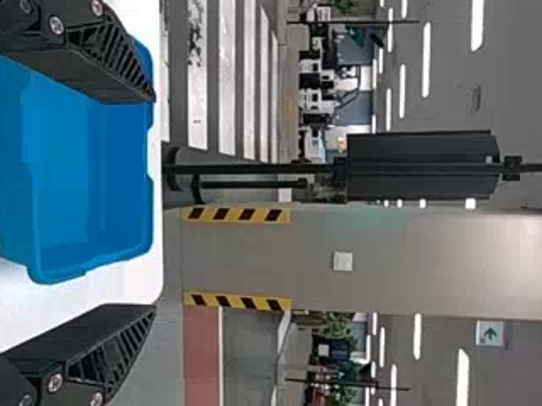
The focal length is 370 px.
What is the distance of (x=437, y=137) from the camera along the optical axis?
1752 mm

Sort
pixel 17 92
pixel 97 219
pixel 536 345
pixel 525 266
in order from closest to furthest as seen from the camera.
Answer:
pixel 17 92 < pixel 97 219 < pixel 525 266 < pixel 536 345

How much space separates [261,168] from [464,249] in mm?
1513

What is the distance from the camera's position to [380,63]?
27.172 ft

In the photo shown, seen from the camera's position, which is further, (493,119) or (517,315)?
(493,119)

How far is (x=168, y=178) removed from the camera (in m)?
2.543

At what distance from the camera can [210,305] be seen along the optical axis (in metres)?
2.721

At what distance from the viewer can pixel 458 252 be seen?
7.811 ft

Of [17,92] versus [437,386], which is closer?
[17,92]

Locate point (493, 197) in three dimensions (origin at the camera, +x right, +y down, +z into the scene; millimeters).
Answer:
(2278, -60, 3635)

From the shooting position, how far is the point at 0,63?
0.395 meters

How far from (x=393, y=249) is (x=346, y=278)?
1.243 feet

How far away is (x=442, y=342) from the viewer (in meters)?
5.167

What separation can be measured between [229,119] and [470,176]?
265.5cm

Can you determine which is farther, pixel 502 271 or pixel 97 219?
pixel 502 271

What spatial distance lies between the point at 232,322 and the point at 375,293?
2.007 meters

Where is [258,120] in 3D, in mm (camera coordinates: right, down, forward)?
(-171, -1151, 5162)

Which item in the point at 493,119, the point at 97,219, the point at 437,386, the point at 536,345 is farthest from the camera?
the point at 437,386

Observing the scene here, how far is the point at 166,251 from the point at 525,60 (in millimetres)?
3336

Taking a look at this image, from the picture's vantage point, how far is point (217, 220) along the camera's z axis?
2.665m

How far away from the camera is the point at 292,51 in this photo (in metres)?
7.521

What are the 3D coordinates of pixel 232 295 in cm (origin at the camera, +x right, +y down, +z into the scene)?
(-27.2, 66.7, 267.5)

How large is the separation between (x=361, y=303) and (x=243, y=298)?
840 mm
